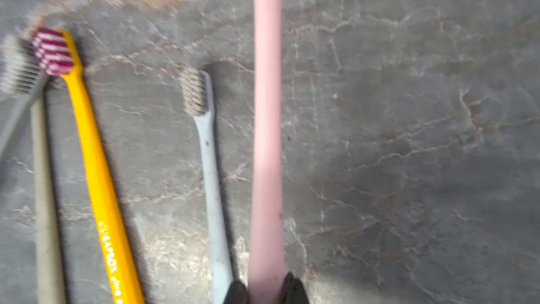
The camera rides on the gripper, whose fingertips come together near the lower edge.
required lateral move for the yellow toothbrush at pixel 100,199	Left.
sensor-to-yellow toothbrush at pixel 100,199 distance	15.5 centimeters.
fingertips to the pink toothbrush at pixel 266,122	Right: 0.1 centimeters, up: 4.8 centimeters, forward: 1.7 centimeters.
